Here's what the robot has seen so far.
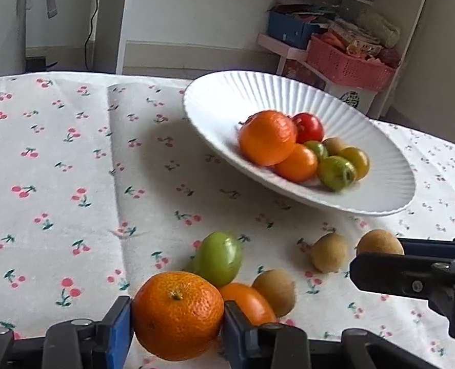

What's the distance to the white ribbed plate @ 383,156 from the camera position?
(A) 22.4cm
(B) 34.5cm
B

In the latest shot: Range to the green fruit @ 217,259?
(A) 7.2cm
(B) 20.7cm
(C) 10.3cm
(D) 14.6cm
B

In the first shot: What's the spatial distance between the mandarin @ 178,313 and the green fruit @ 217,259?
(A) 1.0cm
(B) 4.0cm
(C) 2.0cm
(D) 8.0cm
D

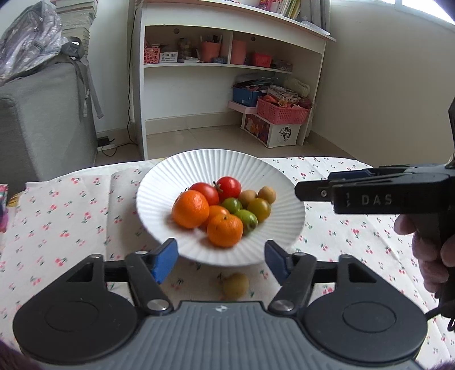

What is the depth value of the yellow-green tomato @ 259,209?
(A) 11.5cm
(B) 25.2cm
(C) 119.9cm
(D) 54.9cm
B

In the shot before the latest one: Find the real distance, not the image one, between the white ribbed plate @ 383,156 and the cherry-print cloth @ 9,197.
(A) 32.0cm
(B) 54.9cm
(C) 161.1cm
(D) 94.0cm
A

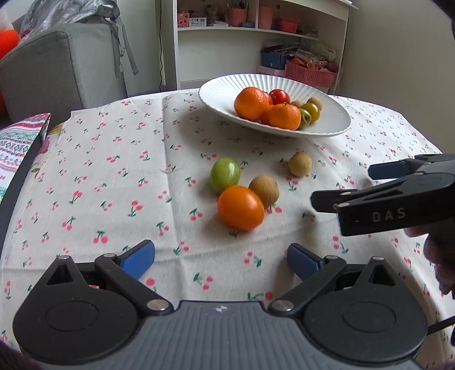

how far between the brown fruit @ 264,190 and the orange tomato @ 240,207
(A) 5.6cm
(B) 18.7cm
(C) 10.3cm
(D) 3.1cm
D

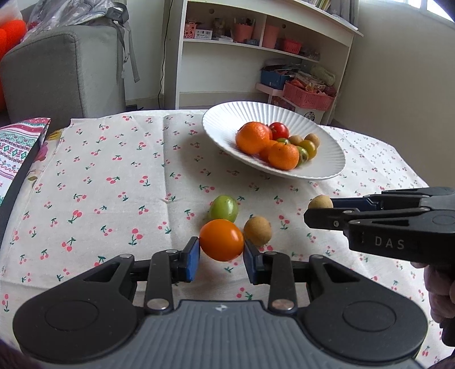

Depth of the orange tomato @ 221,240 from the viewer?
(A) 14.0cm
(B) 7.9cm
A

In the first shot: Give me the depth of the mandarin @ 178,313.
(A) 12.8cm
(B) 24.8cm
A

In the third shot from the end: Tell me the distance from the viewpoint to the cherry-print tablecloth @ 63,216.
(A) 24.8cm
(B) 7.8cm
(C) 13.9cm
A

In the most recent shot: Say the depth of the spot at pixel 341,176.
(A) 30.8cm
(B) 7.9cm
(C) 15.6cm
A

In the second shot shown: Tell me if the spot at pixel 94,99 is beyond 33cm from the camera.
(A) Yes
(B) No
A

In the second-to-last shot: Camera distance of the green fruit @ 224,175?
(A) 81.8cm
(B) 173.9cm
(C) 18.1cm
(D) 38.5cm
C

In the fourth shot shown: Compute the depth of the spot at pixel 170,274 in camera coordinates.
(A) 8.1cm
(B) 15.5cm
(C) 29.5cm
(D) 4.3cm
A

